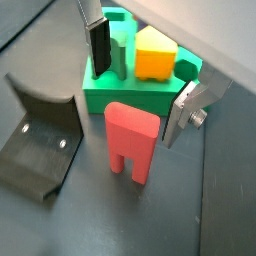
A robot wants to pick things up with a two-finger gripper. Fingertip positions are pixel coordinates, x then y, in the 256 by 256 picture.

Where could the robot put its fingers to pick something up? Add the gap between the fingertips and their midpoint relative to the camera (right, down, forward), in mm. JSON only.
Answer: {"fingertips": [[99, 135], [162, 143]], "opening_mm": 79, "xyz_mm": [7, 11, 197]}

